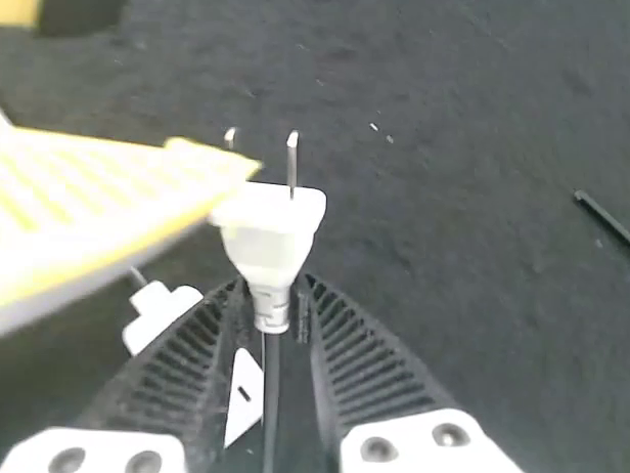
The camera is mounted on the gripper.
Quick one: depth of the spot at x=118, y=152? 55 mm.
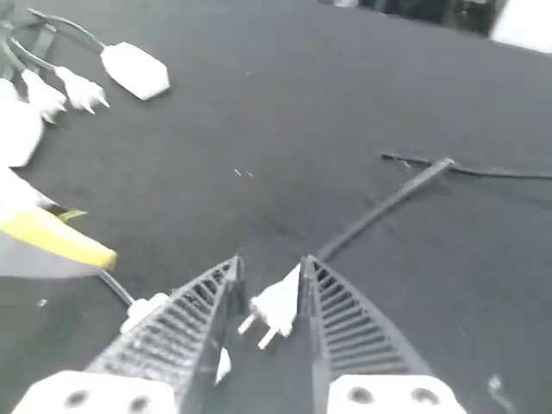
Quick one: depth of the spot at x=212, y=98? 298 mm.
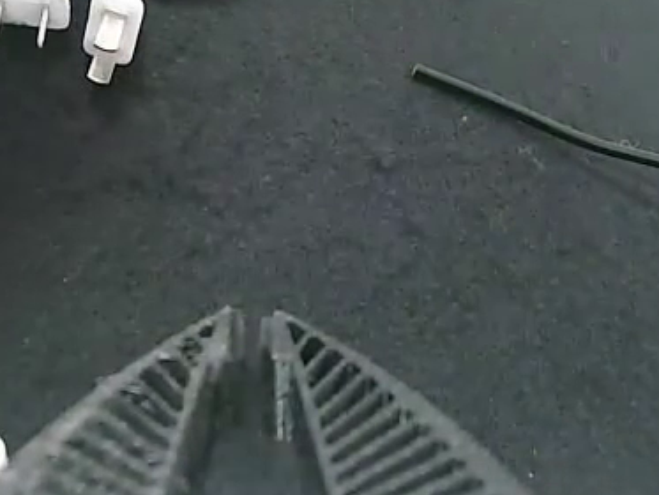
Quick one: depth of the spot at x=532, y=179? 274 mm.
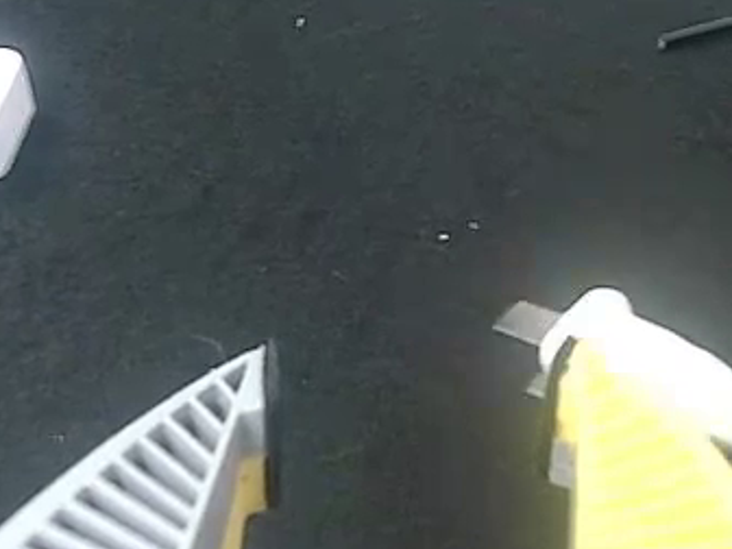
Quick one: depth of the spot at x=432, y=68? 297 mm.
